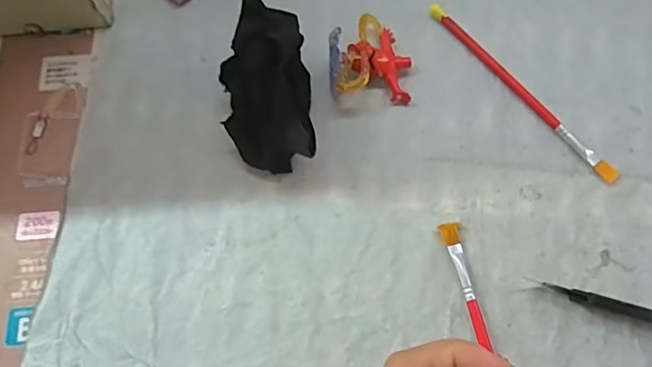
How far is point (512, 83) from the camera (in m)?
0.328
